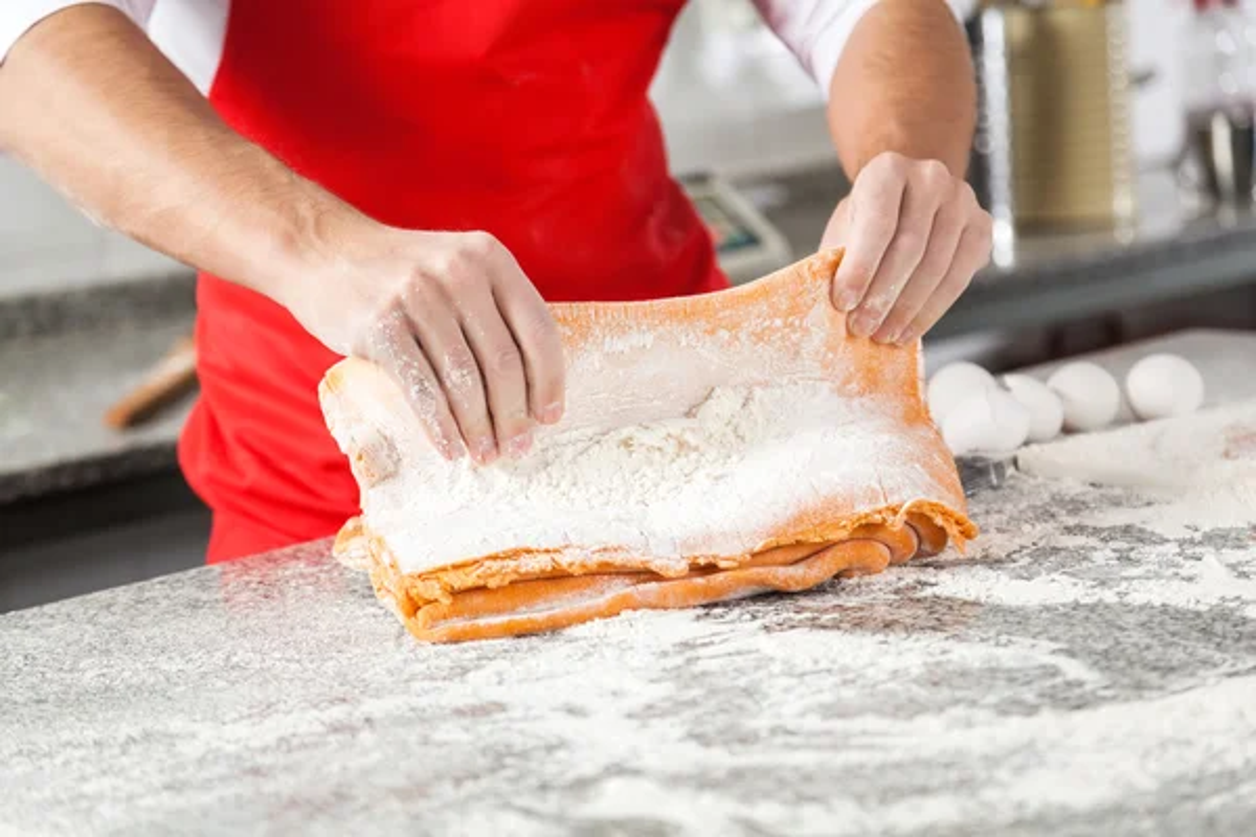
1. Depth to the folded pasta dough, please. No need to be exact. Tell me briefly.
About 110 cm.
